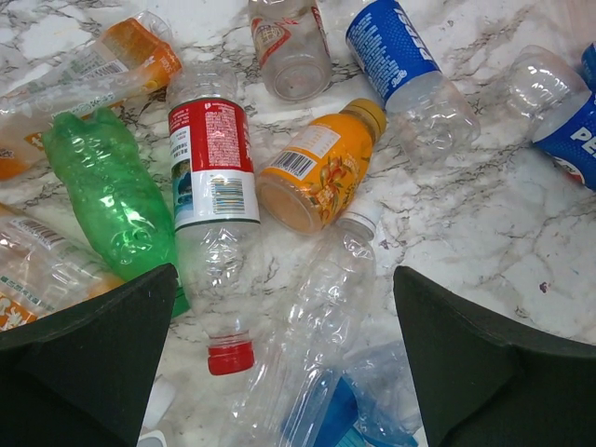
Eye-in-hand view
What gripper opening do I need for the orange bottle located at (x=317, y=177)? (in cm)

6.1 centimeters

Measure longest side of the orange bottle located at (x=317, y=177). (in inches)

4.9 inches

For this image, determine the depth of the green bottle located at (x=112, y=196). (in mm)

247 millimeters

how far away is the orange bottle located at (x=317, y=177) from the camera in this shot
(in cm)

25.3 centimeters

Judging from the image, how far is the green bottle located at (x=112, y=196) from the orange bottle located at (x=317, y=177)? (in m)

0.140 meters

